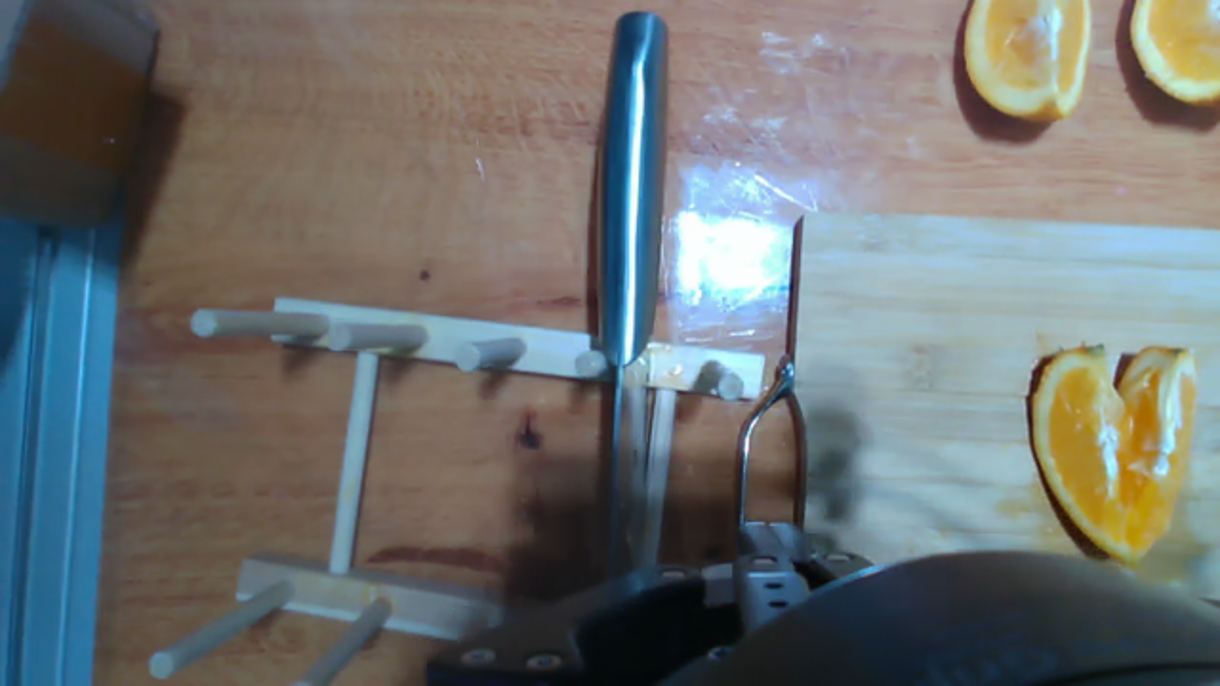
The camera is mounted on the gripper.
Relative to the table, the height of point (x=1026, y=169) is 0 mm.
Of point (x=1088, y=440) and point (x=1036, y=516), point (x=1088, y=440) is higher.
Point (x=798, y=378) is 17 mm above the table.
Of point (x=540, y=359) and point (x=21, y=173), point (x=21, y=173) is higher.
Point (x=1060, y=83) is 37 mm above the table.
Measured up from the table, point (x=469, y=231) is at 0 mm.
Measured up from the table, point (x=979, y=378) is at 17 mm.
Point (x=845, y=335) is 17 mm above the table.
